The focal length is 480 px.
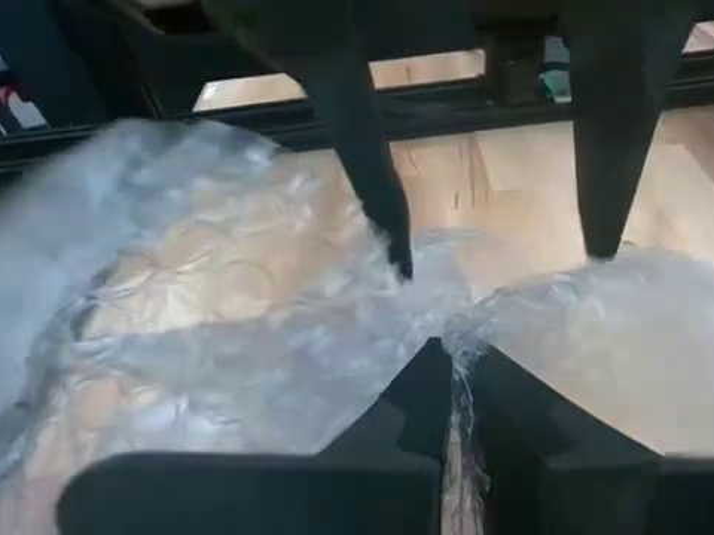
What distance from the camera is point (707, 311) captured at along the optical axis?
0.961 ft

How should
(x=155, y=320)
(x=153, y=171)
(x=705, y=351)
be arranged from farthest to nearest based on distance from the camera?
(x=153, y=171), (x=155, y=320), (x=705, y=351)

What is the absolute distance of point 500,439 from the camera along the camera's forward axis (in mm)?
70

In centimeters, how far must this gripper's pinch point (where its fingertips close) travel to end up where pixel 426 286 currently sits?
23.8

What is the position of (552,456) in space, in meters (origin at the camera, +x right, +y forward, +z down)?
(0.023, 0.055, 0.022)

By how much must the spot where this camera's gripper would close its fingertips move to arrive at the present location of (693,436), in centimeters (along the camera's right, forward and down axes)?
(15.9, 13.2, 7.2)

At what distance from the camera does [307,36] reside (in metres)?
0.115

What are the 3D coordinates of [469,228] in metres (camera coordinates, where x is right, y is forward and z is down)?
(0.093, 0.389, -0.032)

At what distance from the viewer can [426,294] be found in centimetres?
33.7

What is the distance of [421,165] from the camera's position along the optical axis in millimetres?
464

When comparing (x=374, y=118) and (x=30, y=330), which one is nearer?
(x=374, y=118)

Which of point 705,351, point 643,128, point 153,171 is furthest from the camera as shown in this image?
point 153,171

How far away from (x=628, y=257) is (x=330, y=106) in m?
0.300

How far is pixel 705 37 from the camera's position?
55.1cm

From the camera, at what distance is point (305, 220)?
418 millimetres

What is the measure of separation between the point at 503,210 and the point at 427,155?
0.371ft

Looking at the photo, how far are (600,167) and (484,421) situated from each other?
78 millimetres

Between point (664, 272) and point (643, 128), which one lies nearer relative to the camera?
point (643, 128)

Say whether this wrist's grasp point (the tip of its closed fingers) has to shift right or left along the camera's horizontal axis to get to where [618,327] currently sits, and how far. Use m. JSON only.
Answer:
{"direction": "right", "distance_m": 0.146}

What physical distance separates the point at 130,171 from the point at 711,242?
1.704 feet

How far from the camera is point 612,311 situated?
0.992 ft

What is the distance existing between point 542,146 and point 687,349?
0.818 feet

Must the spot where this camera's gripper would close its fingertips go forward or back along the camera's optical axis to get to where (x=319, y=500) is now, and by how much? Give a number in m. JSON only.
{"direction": "back", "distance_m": 0.073}

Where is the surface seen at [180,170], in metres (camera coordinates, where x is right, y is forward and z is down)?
(-0.172, 0.493, -0.096)

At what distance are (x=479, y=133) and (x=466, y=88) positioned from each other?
0.064m

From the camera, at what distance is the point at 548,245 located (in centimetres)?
35.9

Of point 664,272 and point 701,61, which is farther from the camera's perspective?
point 701,61
